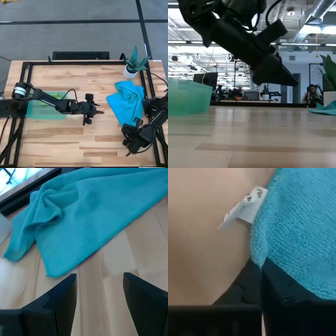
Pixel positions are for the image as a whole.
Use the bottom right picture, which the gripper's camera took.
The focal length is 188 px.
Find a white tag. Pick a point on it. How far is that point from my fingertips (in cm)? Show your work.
Where the fingertips would meet: at (255, 264), depth ≈ 10.9 cm
White tag: at (246, 206), depth ≈ 10.4 cm
Ahead = object depth - fingertip depth = 10.4 - 10.9 = -0.5 cm
Right of the fingertips ≈ -0.5 cm
Down from the fingertips ≈ -3.3 cm
Distance = sqrt(ahead^2 + right^2 + down^2) = sqrt((-0.5)^2 + (-0.5)^2 + (-3.3)^2) = 3.4 cm
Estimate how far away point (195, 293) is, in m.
0.104
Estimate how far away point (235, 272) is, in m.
0.107
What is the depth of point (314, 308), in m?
0.043
